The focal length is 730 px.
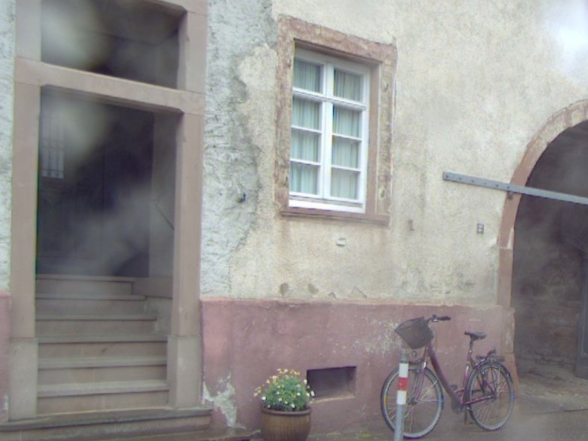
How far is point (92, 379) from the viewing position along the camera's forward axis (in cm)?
616

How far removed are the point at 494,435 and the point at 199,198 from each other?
12.5ft

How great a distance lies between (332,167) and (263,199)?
107 centimetres

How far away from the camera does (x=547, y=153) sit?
41.5ft

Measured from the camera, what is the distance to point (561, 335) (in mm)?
12074

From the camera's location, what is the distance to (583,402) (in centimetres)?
928

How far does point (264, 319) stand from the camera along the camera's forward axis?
653 cm

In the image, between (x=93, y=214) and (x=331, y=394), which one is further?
(x=93, y=214)

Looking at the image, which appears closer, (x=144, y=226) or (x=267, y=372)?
(x=267, y=372)

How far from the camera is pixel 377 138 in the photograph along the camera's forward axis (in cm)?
747

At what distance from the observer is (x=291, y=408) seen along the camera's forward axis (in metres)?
6.09

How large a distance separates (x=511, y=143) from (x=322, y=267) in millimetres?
2988

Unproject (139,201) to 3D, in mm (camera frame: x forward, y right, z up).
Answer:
(7978, -1608, 179)

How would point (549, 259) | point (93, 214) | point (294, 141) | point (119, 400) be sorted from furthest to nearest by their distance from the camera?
point (549, 259) → point (93, 214) → point (294, 141) → point (119, 400)

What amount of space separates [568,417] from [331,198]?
3.77 meters

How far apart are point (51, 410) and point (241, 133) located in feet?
8.91

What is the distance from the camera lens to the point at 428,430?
7050 millimetres

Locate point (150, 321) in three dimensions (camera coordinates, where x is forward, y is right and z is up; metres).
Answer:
(7.16, -1.37, -0.94)

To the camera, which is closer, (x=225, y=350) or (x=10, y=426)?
(x=10, y=426)

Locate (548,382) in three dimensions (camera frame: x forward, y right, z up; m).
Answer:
(10.77, 3.92, -2.38)

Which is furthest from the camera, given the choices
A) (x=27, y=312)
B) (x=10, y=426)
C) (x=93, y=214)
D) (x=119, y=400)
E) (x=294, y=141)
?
(x=93, y=214)

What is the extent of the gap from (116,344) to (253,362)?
1283 mm

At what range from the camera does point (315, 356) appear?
6808mm
